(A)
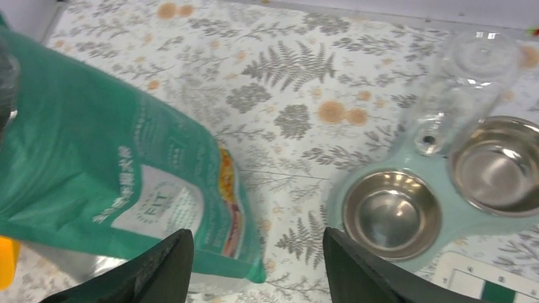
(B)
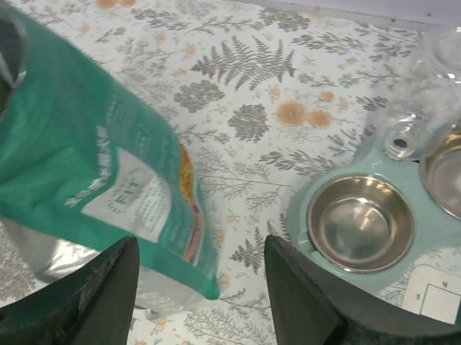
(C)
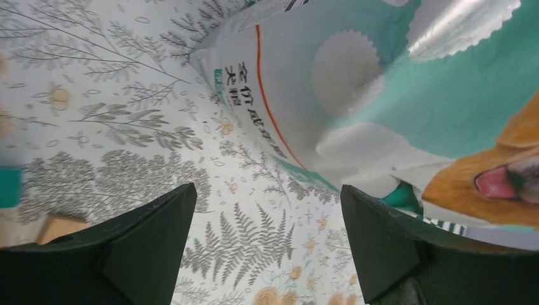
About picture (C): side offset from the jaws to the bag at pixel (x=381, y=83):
right 0.054 m
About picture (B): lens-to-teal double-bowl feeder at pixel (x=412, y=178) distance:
0.463 m
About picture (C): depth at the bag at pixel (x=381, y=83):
0.128 m
